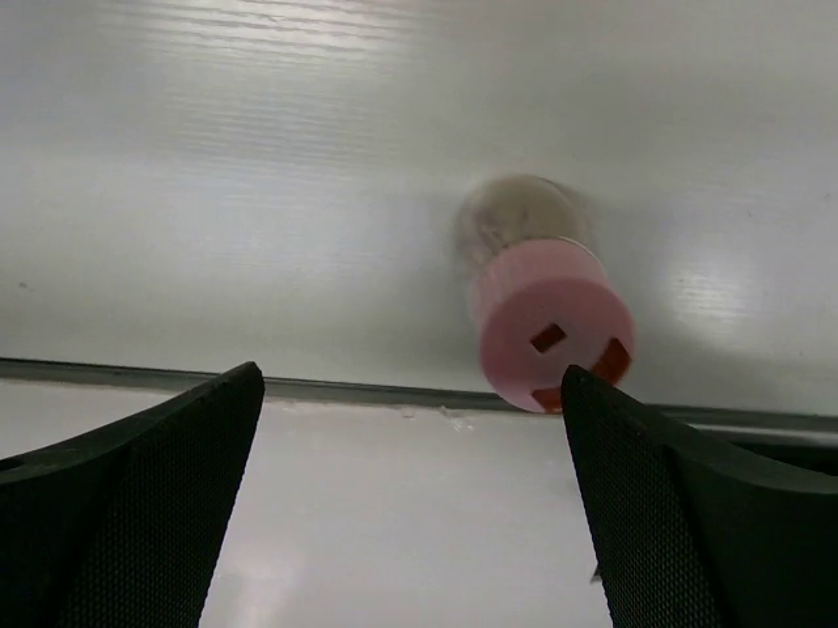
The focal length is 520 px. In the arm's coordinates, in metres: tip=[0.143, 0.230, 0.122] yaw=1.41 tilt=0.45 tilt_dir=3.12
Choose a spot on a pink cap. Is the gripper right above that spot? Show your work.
Pink cap: pixel (547, 310)
Spot straight below the gripper: (436, 256)
Gap right in the picture ≈ 0.039 m
Gap up in the picture ≈ 0.020 m (as if seen from straight overhead; perspective puts the point's pixel below the landing spot)
Picture right, in the arm's axes = (cos(yaw), sin(yaw)) = (cos(1.41), sin(1.41)) = (0.160, 0.987)
Picture up, in the arm's axes = (-sin(yaw), cos(yaw)) = (-0.987, 0.160)
Move = gap right × picture right + gap up × picture up = 0.039 × (0.160, 0.987) + 0.020 × (-0.987, 0.160) = (-0.014, 0.042) m
New position = tip + move = (0.143, 0.230) + (-0.014, 0.042) = (0.129, 0.272) m
Length of the move = √((-0.014)² + 0.042²) = 0.044 m
Lined up (within 0.02 m)? 0.044 ≥ 0.02, so no
